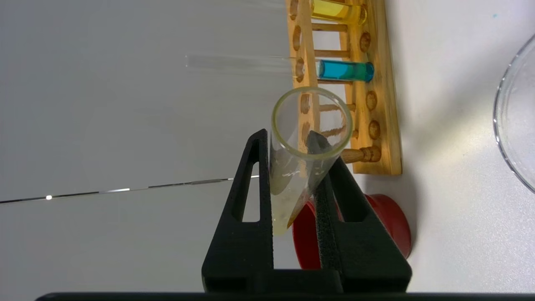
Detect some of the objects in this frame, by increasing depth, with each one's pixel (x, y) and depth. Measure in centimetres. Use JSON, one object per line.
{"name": "clear glass dish", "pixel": [514, 116], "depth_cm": 15.8}
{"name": "red cup", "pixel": [393, 218], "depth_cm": 24.6}
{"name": "test tube", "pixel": [325, 69], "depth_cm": 24.7}
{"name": "wooden test tube rack", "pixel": [375, 143], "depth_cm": 26.5}

